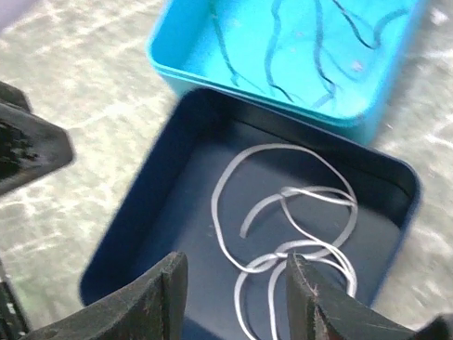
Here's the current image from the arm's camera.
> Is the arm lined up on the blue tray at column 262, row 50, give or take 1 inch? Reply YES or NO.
NO.
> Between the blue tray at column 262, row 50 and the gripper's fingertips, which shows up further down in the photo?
The gripper's fingertips are further down in the photo.
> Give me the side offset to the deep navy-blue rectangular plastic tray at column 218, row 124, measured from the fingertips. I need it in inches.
Probably 0.9 inches to the left.
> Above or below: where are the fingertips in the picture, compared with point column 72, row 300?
In the picture, the fingertips are above point column 72, row 300.
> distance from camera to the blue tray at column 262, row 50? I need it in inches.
That's 13.9 inches.
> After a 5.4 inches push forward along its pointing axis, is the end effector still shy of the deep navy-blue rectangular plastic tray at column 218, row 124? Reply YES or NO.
YES.
